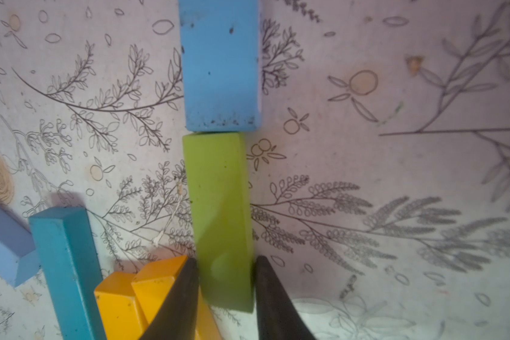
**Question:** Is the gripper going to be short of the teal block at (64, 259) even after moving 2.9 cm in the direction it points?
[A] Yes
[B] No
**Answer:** B

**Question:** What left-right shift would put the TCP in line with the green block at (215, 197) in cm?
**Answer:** left: 0.4 cm

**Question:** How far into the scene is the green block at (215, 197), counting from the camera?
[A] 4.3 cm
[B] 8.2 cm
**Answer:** B

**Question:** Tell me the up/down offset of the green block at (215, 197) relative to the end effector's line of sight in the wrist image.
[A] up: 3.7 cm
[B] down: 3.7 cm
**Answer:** A

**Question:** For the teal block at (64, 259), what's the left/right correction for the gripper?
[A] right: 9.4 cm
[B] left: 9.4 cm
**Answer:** B

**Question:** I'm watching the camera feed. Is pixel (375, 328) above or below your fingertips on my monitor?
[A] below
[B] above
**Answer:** A

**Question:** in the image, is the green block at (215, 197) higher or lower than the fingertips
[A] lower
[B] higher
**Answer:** B

